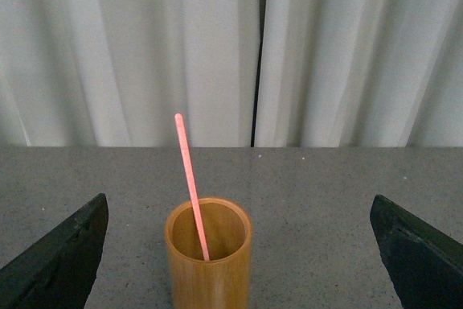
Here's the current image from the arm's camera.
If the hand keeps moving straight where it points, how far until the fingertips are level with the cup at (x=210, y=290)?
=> 9.2 cm
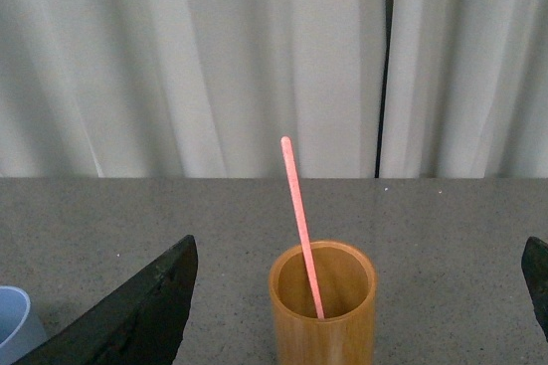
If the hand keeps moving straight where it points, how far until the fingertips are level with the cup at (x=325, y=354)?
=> 9.1 cm
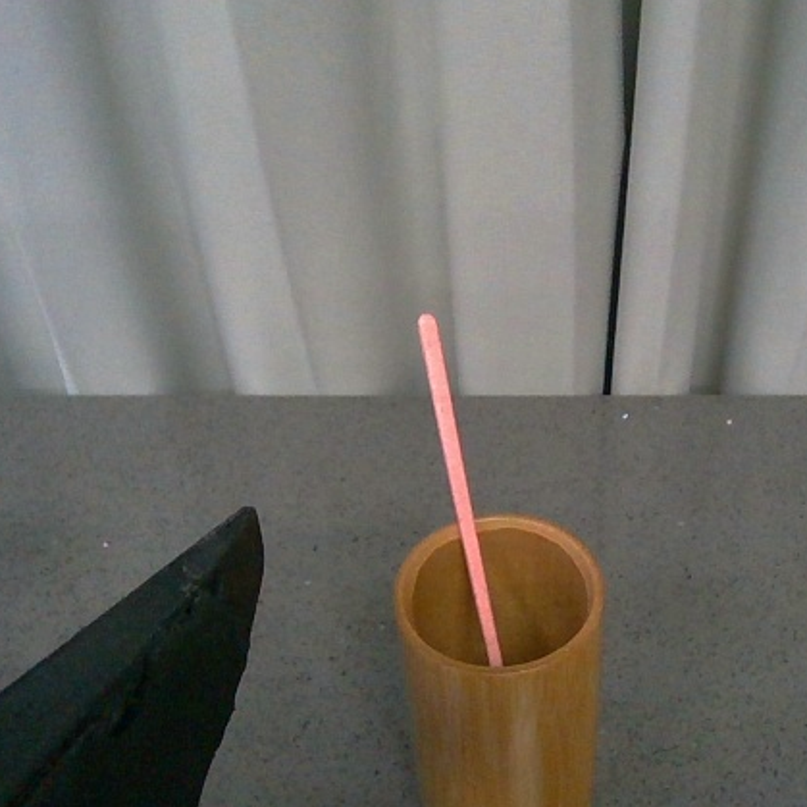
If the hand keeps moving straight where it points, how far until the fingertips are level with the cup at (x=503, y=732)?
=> 9.1 cm
